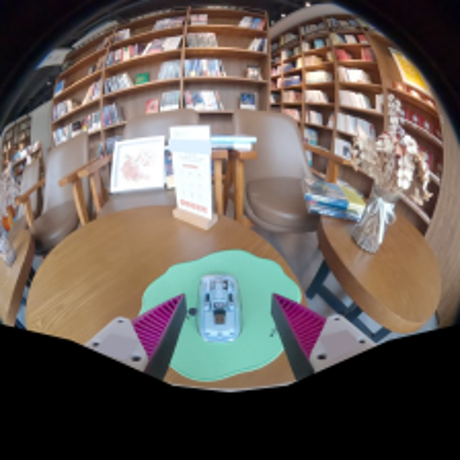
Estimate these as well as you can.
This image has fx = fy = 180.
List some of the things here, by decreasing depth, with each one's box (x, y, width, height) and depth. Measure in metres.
- stack of books: [306, 90, 23, 13]; 1.962 m
- stack of books: [185, 90, 39, 21]; 1.383 m
- brown leather chair: [99, 109, 100, 109]; 0.802 m
- framed picture: [111, 136, 53, 57]; 0.792 m
- brown leather chair: [234, 109, 84, 123]; 0.756 m
- stack of books: [304, 179, 62, 43]; 0.461 m
- glass vase: [351, 185, 47, 68]; 0.328 m
- green mat: [140, 251, 162, 131]; 0.285 m

